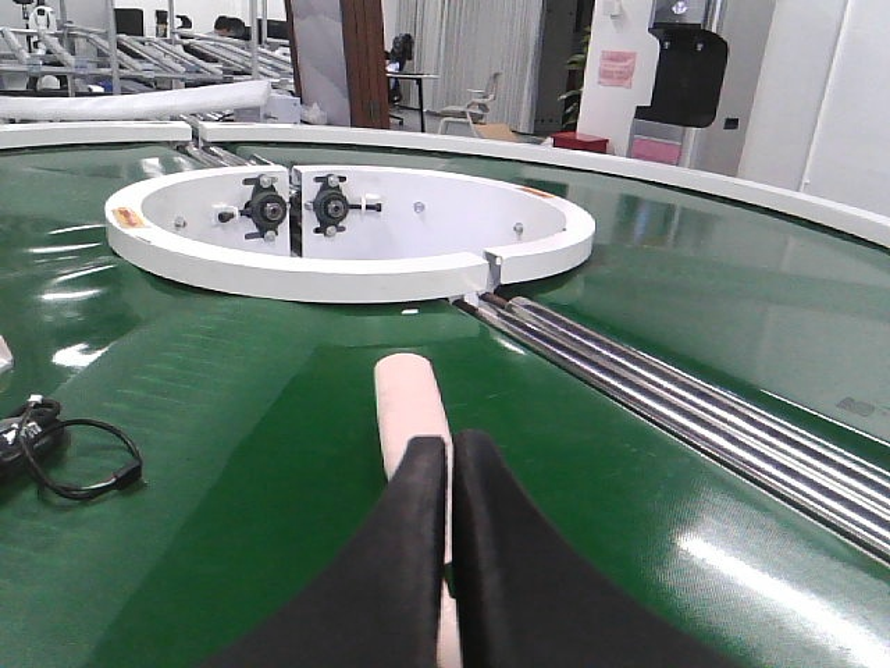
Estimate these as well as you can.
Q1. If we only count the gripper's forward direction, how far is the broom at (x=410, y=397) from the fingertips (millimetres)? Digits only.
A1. 256

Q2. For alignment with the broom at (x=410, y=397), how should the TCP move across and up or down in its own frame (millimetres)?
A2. 17 left; 120 down

